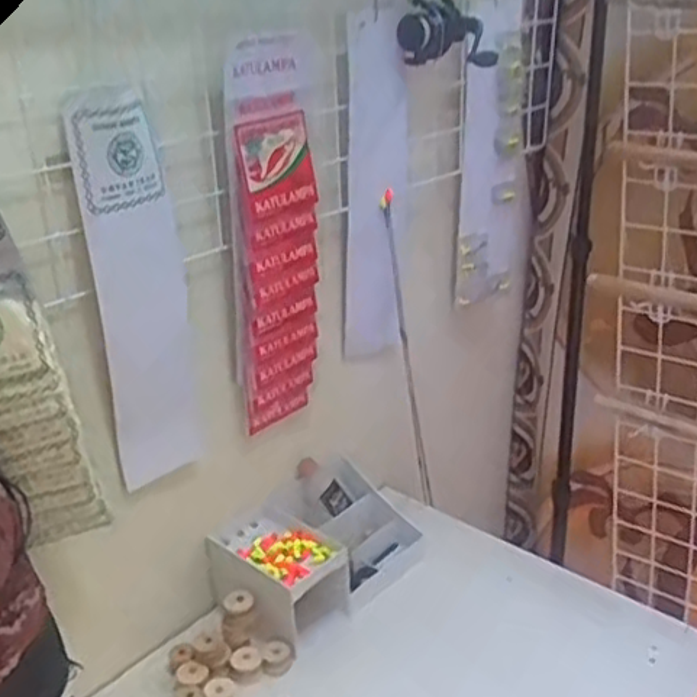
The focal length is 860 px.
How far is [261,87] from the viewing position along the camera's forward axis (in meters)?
0.85

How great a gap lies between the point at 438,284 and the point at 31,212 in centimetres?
62.3

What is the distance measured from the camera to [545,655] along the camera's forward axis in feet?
3.05

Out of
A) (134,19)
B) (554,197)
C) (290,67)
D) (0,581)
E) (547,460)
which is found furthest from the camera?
(547,460)

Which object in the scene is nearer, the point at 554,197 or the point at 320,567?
the point at 320,567

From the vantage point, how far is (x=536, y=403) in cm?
141.2

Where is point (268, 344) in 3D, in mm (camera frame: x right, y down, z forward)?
(-88, -5, 954)

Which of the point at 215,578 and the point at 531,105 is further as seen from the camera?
the point at 531,105

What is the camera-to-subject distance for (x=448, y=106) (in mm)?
1076

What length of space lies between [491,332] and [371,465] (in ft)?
0.98

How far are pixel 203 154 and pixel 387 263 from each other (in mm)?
314

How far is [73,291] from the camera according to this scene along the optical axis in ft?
2.58

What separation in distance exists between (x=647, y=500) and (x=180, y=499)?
0.70 m

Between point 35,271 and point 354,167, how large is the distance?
0.39m

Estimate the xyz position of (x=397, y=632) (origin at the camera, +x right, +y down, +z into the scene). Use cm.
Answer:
(5.5, 31.6, 96.2)

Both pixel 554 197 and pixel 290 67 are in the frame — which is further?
pixel 554 197

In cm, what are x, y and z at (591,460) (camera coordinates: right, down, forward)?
(40.2, 18.4, 141.4)

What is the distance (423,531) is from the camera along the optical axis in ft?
3.56

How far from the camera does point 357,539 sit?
1.11 metres

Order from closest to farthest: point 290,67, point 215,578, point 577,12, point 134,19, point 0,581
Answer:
point 0,581
point 134,19
point 290,67
point 215,578
point 577,12

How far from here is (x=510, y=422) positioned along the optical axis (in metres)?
1.47

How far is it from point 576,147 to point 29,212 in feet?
2.55

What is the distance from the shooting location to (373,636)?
961 millimetres
